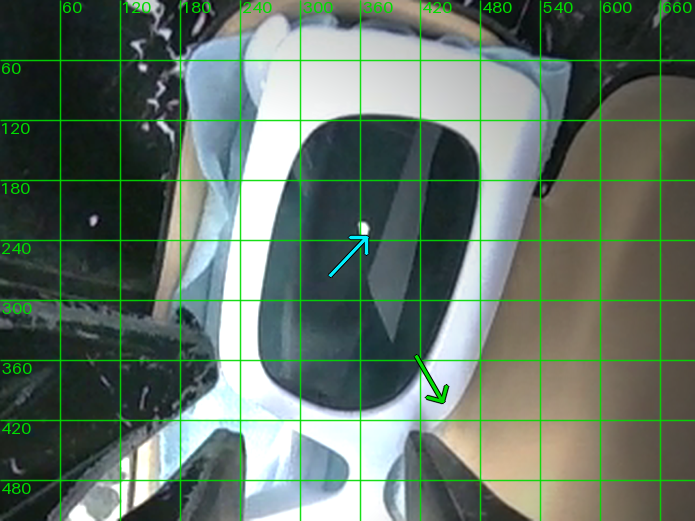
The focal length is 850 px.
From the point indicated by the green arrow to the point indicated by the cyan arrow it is 3 cm.
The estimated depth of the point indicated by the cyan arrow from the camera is 14 cm.
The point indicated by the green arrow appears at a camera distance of 14 cm.
